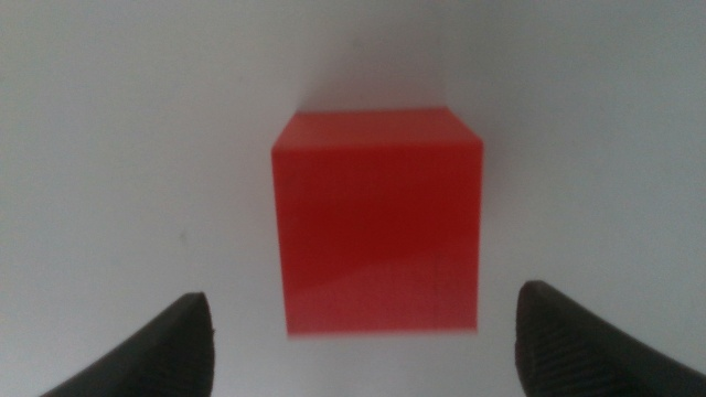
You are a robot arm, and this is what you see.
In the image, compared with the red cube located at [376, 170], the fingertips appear lower.
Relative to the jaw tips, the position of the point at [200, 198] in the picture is higher.
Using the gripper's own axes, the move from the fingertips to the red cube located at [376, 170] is 0.001m right, 0.034m up and 0.010m forward.
